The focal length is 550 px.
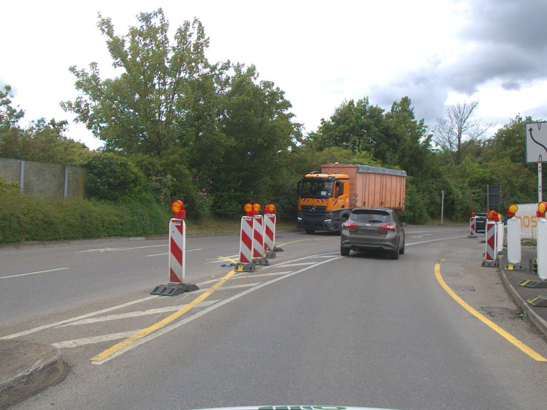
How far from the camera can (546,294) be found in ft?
27.0

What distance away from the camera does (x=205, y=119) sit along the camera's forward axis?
28.9m

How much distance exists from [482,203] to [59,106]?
4181 cm

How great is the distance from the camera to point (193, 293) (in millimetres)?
8865

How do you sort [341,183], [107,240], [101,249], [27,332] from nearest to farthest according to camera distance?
1. [27,332]
2. [101,249]
3. [107,240]
4. [341,183]

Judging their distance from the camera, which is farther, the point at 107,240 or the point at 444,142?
the point at 444,142

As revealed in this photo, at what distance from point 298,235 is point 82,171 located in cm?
1158

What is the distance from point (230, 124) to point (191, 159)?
10.5 feet

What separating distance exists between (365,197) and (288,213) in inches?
228

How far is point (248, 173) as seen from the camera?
31535mm

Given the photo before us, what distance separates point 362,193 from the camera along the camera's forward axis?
31.6m

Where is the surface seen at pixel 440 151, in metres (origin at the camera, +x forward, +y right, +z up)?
(60.55, 18.28, 5.57)

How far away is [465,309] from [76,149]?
61.1 ft

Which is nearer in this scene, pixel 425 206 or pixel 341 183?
pixel 341 183

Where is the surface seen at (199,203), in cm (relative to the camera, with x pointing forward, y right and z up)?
(2706, -364, 6)

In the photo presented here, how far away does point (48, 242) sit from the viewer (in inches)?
675

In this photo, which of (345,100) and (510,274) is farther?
(345,100)

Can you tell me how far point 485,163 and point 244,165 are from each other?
3494 cm

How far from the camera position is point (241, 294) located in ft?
29.2

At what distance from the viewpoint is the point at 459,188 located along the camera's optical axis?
52.1 metres

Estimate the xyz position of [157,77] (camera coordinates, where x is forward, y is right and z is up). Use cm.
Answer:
(2915, -612, 643)

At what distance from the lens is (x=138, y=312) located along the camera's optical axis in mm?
7285

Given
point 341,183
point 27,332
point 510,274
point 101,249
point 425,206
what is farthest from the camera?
point 425,206
